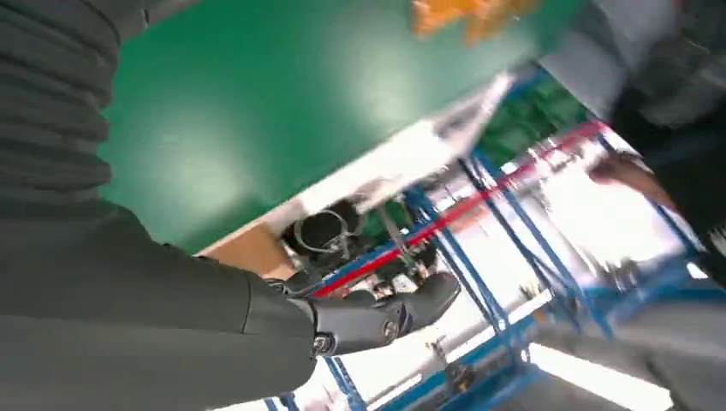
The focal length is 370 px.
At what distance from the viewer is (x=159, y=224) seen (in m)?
0.624

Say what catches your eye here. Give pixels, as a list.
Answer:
- green table (283, 103)

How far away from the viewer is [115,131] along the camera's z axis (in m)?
0.389

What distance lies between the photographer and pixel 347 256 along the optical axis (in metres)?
1.080
